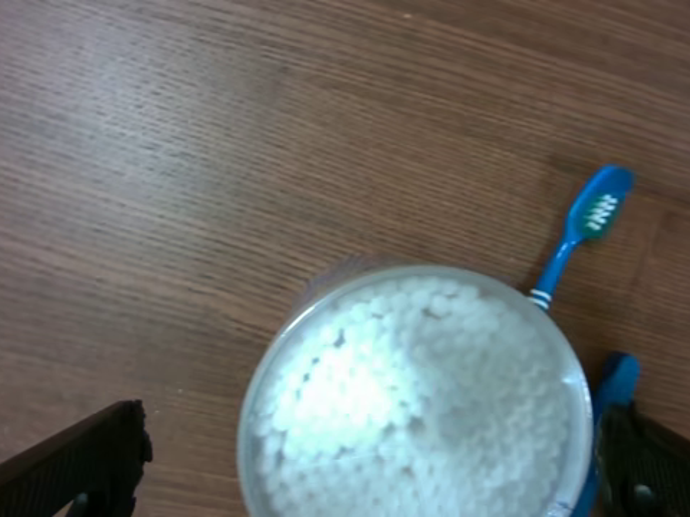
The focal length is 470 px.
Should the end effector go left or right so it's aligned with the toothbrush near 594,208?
I'm going with right.
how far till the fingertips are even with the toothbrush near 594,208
About 0.096 metres, forward only.
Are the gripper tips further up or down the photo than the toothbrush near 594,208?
The gripper tips are further down in the photo.
